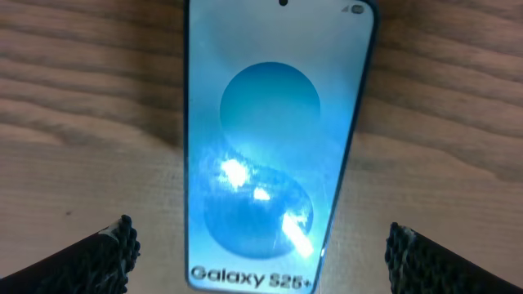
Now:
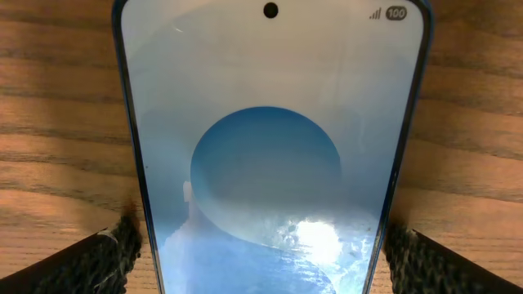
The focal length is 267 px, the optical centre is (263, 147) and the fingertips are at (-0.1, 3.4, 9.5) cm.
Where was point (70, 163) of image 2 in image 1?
[133, 98]
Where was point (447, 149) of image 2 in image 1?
[392, 106]
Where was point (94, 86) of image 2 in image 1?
[160, 43]
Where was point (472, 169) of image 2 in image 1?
[409, 122]
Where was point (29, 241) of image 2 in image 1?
[90, 158]
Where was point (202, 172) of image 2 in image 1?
[227, 108]
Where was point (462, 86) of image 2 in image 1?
[401, 63]
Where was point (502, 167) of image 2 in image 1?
[428, 122]
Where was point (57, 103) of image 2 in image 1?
[133, 53]
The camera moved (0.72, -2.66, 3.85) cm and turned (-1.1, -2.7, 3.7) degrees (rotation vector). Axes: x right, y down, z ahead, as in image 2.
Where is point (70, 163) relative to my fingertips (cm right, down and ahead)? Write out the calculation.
Same point in image 1: (133, 98)
Lens distortion: small
With the camera's turn undone = (133, 98) rotated by (1.1, 2.7, -3.7) degrees = (145, 102)
Disparity in x = 145 − 70 = 75 px
Pixels from centre = 145 − 263 = -118 px
Depth = (focal length × move right − pixels from centre × move ahead) / disparity = (267 × 0.72 − (-118) × 3.85) / 75 = (192.24 − (-454.3)) / 75 = 646.54 / 75 = 8.6 cm
Right of the camera = (x − centre x) × depth / focal length = (70 − 263) × 8.6 / 267 = -6.2 cm
Down from the camera = (y − centre y) × depth / focal length = (163 − 147) × 8.6 / 267 = 0.5 cm
From the fingertips = (right, down, depth) − fingertips = (-6.2, 0.5, 8.6) − (-0.1, 3.4, 9.5) = (-6.1, -2.9, -0.9) cm
Would the fingertips close on that exact spot? no
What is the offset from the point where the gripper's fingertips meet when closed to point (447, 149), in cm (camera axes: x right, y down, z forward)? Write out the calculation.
Same point in image 1: (392, 106)
Lens distortion: small
With the camera's turn undone = (392, 106) rotated by (1.1, 2.7, -3.7) degrees = (405, 91)
Disparity in y = 91 − 149 = -58 px
Pixels from centre = 91 − 147 = -56 px
Depth = (focal length × move down − pixels from centre × move ahead) / disparity = (267 × (-2.66) − (-56) × 3.85) / (-58) = (-710.22 − (-215.6)) / (-58) = -494.62 / (-58) = 8.5 cm
Right of the camera = (x − centre x) × depth / focal length = (447 − 263) × 8.5 / 267 = 5.9 cm
Down from the camera = (y − centre y) × depth / focal length = (149 − 147) × 8.5 / 267 = 0.1 cm
From the fingertips = (right, down, depth) − fingertips = (5.9, 0.1, 8.5) − (-0.1, 3.4, 9.5) = (6.0, -3.3, -1.0) cm
Would the fingertips close on that exact spot? no
